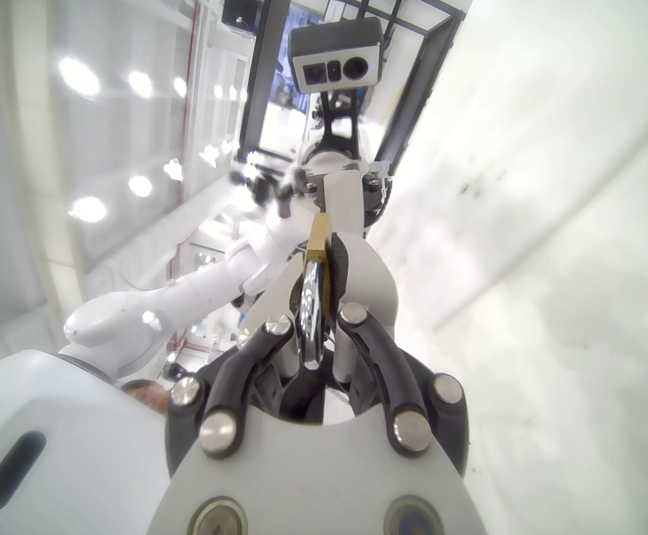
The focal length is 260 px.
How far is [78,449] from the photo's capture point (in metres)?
0.23

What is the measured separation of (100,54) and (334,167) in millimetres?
4690

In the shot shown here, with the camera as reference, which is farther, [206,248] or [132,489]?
[206,248]

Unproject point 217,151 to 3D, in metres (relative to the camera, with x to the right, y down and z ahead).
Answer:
(-2.225, -2.401, 5.172)

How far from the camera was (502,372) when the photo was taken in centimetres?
17.5

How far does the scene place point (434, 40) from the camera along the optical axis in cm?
100.6

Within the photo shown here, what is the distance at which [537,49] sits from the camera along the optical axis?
0.660ft

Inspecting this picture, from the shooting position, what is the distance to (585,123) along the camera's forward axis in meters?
0.15

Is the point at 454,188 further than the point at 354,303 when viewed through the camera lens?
Yes

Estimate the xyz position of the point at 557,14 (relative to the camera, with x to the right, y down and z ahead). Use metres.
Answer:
(0.199, -0.214, 0.182)

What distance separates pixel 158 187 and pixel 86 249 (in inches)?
61.37

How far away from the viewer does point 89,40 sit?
105.62 inches

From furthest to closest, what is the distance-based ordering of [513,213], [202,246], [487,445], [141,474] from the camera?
[202,246] → [141,474] → [513,213] → [487,445]

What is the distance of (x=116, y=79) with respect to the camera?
317.8cm

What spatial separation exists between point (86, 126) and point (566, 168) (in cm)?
469.0

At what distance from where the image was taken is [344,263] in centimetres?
11.2

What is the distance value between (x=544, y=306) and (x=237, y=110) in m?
6.00

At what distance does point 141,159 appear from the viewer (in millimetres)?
3997

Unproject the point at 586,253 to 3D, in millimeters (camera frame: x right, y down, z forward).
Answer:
(152, -8, 140)

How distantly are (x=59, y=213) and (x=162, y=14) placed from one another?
10.721 feet

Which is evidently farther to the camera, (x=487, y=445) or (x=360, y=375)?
(x=487, y=445)

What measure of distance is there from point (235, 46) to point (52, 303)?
5034mm

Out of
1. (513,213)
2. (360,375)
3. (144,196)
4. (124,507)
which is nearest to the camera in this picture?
(360,375)
